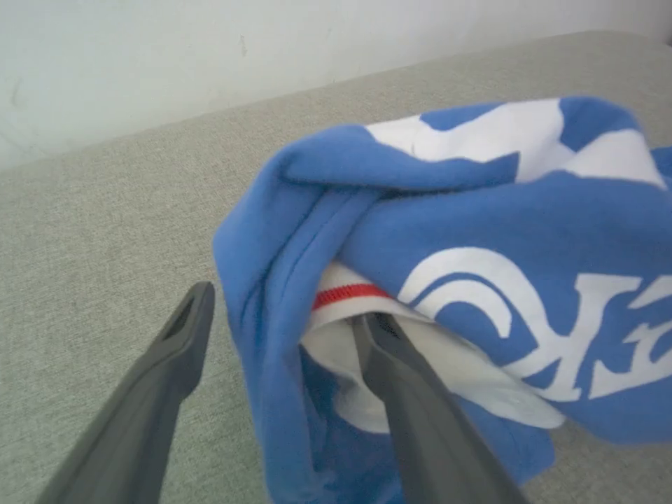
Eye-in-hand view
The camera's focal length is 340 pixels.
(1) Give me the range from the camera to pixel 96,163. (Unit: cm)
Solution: 23.9 centimetres
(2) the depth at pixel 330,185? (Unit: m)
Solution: 0.099 metres
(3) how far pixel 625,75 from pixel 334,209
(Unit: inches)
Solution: 19.3 inches
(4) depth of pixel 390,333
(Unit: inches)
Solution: 3.6 inches
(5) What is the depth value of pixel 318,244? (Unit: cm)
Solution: 9.4 centimetres
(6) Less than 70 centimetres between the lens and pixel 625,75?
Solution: yes
